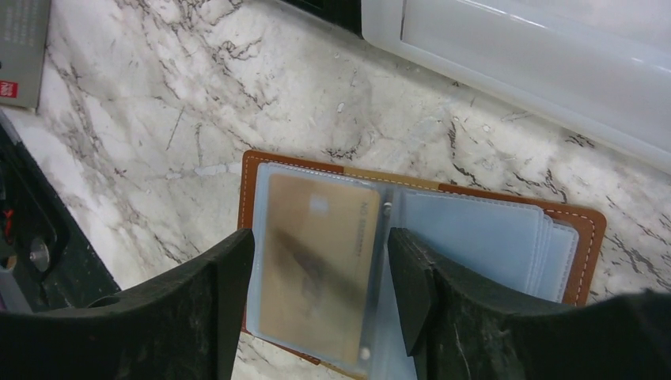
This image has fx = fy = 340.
### How far off is the point at (592, 97) from whoever took this picture?
8.8 cm.

### I want the one farther from the camera, the point at (614, 32) or the point at (324, 36).
The point at (324, 36).

### Who's closer to the camera, the point at (485, 326) or the point at (570, 101)?
The point at (485, 326).

### Determine whether the point at (570, 134) is located at a distance greater than 6 cm from the camera. Return a boolean.
True

### depth from camera for the point at (650, 104)
8.0 cm.

